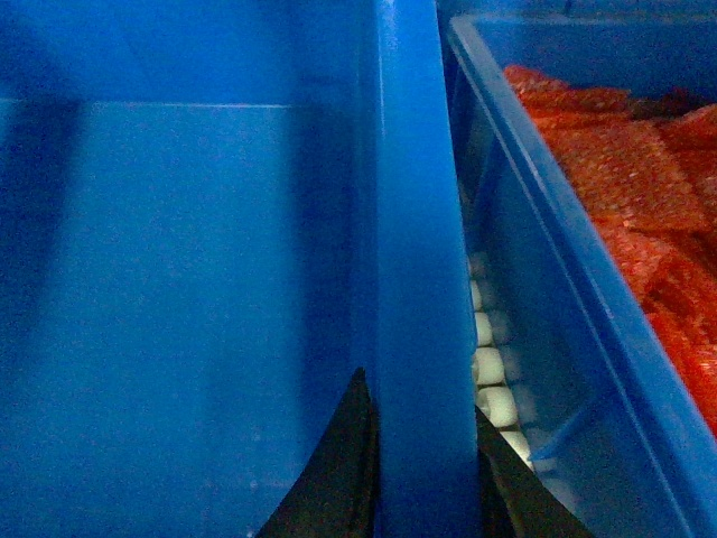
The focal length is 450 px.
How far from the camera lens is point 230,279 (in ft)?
0.809

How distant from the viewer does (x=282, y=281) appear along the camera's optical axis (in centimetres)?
24.9

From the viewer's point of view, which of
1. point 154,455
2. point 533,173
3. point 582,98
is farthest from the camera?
point 582,98

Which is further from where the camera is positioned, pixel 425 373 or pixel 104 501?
pixel 104 501

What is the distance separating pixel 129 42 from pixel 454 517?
29.7 cm

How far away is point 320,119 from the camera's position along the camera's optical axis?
0.961 ft

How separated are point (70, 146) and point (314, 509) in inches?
11.82

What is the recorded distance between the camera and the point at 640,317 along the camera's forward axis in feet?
0.628

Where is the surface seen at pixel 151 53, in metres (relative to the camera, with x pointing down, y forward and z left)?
(-0.133, 0.263, 0.127)

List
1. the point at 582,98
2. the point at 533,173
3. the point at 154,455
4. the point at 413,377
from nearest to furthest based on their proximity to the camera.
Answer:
the point at 413,377, the point at 154,455, the point at 533,173, the point at 582,98

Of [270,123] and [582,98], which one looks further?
[582,98]

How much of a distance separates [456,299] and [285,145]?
0.230m

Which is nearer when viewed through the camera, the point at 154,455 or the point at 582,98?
the point at 154,455

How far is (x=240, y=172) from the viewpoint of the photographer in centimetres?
27.2

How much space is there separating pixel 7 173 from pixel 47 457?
0.168 metres

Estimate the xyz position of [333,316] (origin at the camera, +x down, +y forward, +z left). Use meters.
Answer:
(0.021, 0.246, 0.019)

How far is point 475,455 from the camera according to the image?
2.87 inches

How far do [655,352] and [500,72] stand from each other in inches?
9.38

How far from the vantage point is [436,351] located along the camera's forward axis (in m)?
0.078

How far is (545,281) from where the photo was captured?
0.267 m

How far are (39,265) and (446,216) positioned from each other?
257 mm

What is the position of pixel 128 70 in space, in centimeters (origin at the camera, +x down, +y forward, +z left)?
(-12.7, 27.2, 14.6)

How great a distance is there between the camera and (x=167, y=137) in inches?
11.08
